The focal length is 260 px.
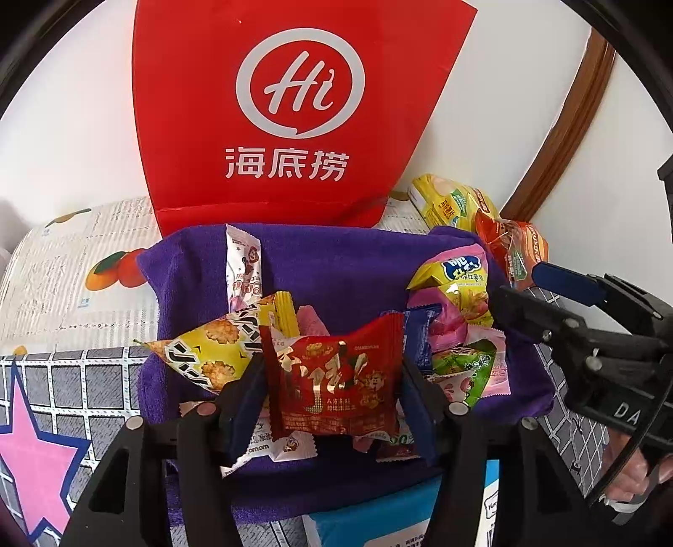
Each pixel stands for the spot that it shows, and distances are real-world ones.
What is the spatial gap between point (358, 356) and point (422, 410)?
0.112 feet

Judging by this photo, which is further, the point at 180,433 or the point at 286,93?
the point at 286,93

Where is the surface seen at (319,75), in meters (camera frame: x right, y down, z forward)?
(-0.008, -0.138, 0.121)

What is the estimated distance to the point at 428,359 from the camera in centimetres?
17.5

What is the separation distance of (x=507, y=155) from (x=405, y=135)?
1.266 feet

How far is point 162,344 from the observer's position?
0.102 metres

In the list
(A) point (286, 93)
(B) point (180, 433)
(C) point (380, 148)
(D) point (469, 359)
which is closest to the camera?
(B) point (180, 433)

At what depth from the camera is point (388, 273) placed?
0.806 feet

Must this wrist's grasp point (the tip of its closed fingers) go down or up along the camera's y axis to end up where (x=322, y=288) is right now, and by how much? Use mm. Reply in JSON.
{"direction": "up", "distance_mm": 39}

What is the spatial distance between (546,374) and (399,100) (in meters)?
0.290

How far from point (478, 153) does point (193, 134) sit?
1.476ft

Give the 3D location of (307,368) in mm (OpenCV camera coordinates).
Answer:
(-10, 31, 103)

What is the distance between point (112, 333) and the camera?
0.497 feet

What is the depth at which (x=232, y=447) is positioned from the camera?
0.063 meters

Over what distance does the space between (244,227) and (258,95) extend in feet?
0.356

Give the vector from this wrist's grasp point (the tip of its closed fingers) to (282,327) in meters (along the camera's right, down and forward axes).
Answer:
(-0.027, -0.015, 0.010)

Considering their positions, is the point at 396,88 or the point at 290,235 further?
the point at 290,235

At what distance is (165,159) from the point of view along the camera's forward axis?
14.0 centimetres

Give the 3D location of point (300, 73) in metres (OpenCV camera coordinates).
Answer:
(-0.020, -0.136, 0.117)

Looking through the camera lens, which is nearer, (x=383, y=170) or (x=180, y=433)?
(x=180, y=433)

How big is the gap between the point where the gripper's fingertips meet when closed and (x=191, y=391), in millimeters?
93

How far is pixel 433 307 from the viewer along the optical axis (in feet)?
0.652

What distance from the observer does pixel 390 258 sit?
24.8 cm

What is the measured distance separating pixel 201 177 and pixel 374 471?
0.242 meters

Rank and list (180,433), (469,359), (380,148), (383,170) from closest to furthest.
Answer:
(180,433) → (469,359) → (380,148) → (383,170)

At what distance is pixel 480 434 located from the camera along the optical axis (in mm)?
59

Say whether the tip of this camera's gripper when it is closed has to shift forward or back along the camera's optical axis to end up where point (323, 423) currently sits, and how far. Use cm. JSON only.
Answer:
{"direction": "back", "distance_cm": 2.8}
